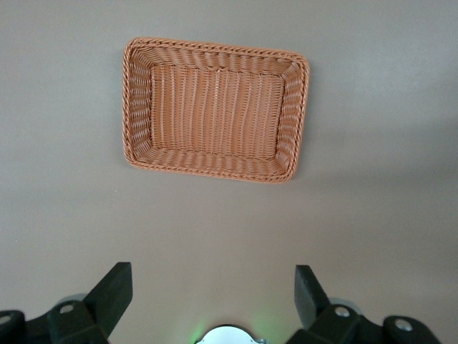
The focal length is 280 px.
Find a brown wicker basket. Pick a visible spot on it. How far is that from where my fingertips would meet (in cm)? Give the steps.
Where the fingertips would meet: pixel (213, 280), depth ≈ 16.4 cm
Brown wicker basket: pixel (215, 110), depth ≈ 57.7 cm
Ahead = object depth − fingertip depth = 57.7 − 16.4 = 41.3 cm
Right of the fingertips ≈ -2.2 cm
Down from the fingertips ≈ -19.6 cm
Total distance = √(ahead² + right² + down²) = √(41.3² + (-2.2)² + (-19.6)²) = 45.8 cm
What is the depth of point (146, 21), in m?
0.545
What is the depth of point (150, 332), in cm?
72.4
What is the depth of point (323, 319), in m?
0.101
